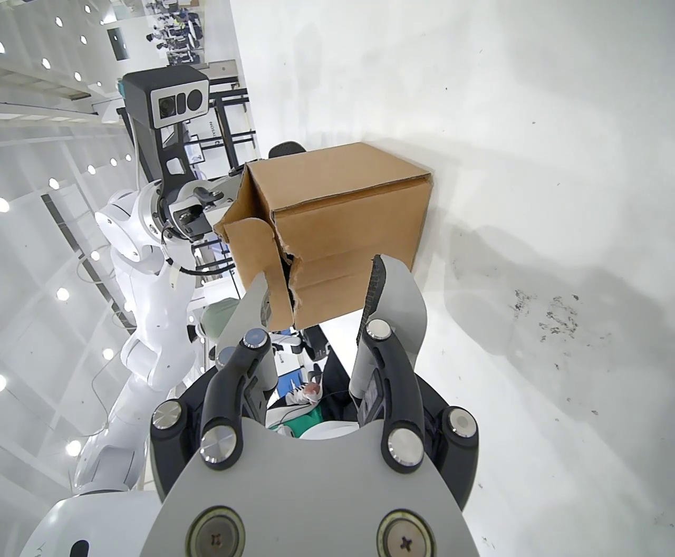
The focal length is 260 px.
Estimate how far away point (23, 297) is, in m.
3.254
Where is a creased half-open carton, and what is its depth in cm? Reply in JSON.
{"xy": [315, 215], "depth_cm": 11.3}
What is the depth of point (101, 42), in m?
3.896
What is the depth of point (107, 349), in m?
4.331
